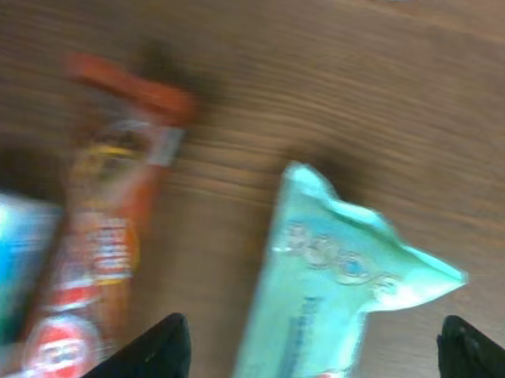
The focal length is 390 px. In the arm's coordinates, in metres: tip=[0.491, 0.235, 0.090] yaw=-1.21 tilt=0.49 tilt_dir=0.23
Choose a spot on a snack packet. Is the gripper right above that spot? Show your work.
Snack packet: at (344, 271)
Spot straight below the gripper: (302, 288)
Offset right in the image ≈ 0.015 m
Offset up in the image ≈ 0.007 m
Image right, in the arm's axes = (cos(yaw), sin(yaw)) = (cos(-1.21), sin(-1.21)) = (0.353, -0.936)
Image up, in the arm's axes = (-sin(yaw), cos(yaw)) = (0.936, 0.353)
Move = offset right × image right + offset up × image up = 0.015 × (0.353, -0.936) + 0.007 × (0.936, 0.353) = (0.012, -0.012) m
Goal = tip + move = (0.491, 0.235) + (0.012, -0.012) = (0.503, 0.223) m
Length of the move = √(0.012² + (-0.012)²) = 0.017 m
Lined up (within 0.02 m)? 0.017 < 0.02, so yes
